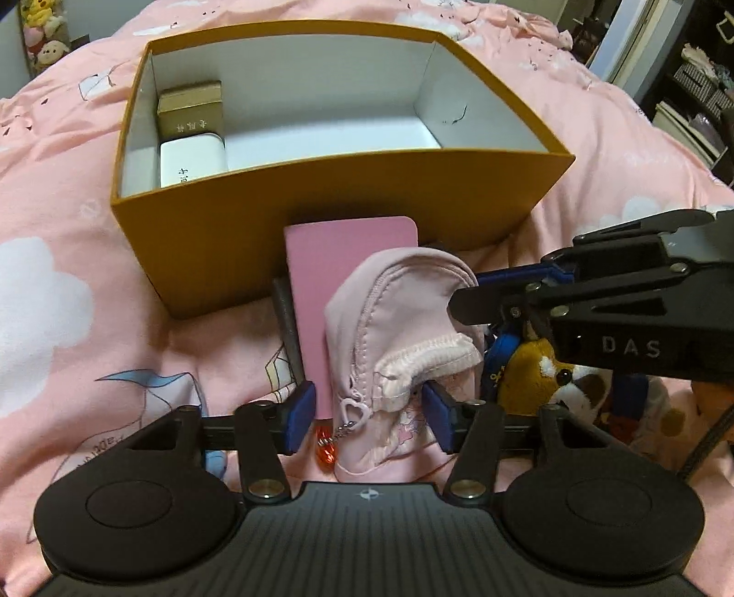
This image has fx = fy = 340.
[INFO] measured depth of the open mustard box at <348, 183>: 16 cm.
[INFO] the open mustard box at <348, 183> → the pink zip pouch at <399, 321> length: 7 cm.
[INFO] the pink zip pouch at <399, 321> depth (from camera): 15 cm.
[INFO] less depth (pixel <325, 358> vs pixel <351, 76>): Pixel <325, 358>.
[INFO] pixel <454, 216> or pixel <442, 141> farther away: Pixel <442, 141>.
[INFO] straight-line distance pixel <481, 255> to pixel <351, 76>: 23 cm.
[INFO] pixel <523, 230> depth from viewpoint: 28 cm.
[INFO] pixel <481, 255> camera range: 28 cm.
